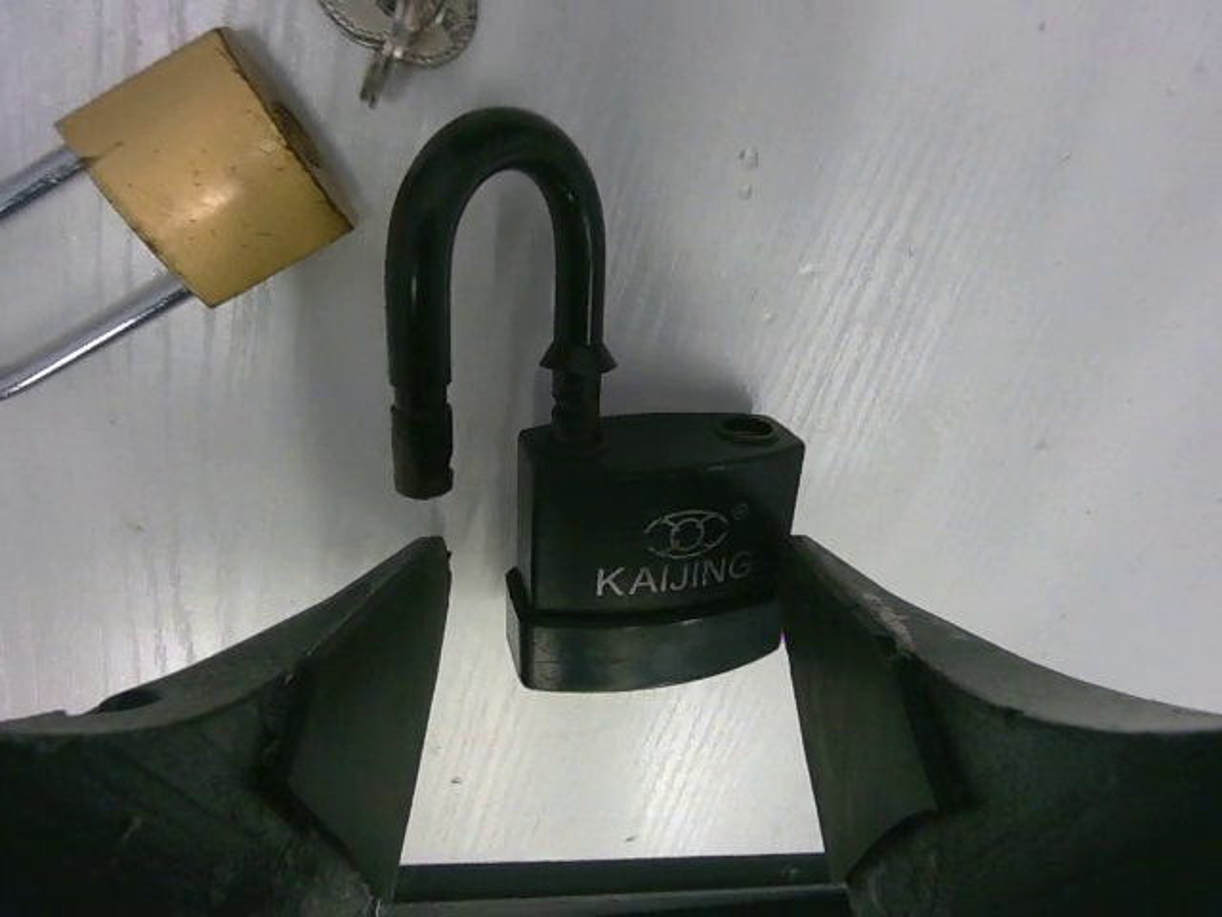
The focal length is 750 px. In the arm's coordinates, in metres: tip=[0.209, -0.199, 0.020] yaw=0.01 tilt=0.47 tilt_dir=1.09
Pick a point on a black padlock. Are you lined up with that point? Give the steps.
Black padlock: at (655, 516)
Going straight down, the gripper lands at: (610, 553)
Error right in the picture ≈ 0.005 m
Error up in the picture ≈ 0.015 m
Picture right, in the arm's axes = (cos(yaw), sin(yaw)) = (cos(0.01), sin(0.01)) = (1.000, 0.010)
Picture up, in the arm's axes = (-sin(yaw), cos(yaw)) = (-0.010, 1.000)
Move = error right × picture right + error up × picture up = 0.005 × (1.000, 0.010) + 0.015 × (-0.010, 1.000) = (0.005, 0.015) m
Target = tip + move = (0.209, -0.199) + (0.005, 0.015) = (0.214, -0.184) m
Length of the move = √(0.005² + 0.015²) = 0.016 m
Lined up (within 0.02 m)? 0.016 < 0.02, so yes
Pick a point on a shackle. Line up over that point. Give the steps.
Shackle: at (489, 142)
Going straight down, the gripper lands at: (610, 553)
Error right in the picture ≈ -0.018 m
Error up in the picture ≈ 0.077 m
Picture right, in the arm's axes = (cos(yaw), sin(yaw)) = (cos(0.01), sin(0.01)) = (1.000, 0.010)
Picture up, in the arm's axes = (-sin(yaw), cos(yaw)) = (-0.010, 1.000)
Move = error right × picture right + error up × picture up = -0.018 × (1.000, 0.010) + 0.077 × (-0.010, 1.000) = (-0.019, 0.077) m
Target = tip + move = (0.209, -0.199) + (-0.019, 0.077) = (0.190, -0.122) m
Length of the move = √((-0.019)² + 0.077²) = 0.079 m
Lined up before the move (within 0.02 m)? 0.079 ≥ 0.02, so no
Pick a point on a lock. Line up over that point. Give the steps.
Lock: at (205, 163)
Going straight down, the gripper lands at: (610, 553)
Error right in the picture ≈ -0.056 m
Error up in the picture ≈ 0.076 m
Picture right, in the arm's axes = (cos(yaw), sin(yaw)) = (cos(0.01), sin(0.01)) = (1.000, 0.010)
Picture up, in the arm's axes = (-sin(yaw), cos(yaw)) = (-0.010, 1.000)
Move = error right × picture right + error up × picture up = -0.056 × (1.000, 0.010) + 0.076 × (-0.010, 1.000) = (-0.057, 0.075) m
Target = tip + move = (0.209, -0.199) + (-0.057, 0.075) = (0.152, -0.124) m
Length of the move = √((-0.057)² + 0.075²) = 0.094 m
Lined up before the move (within 0.02 m)? 0.094 ≥ 0.02, so no
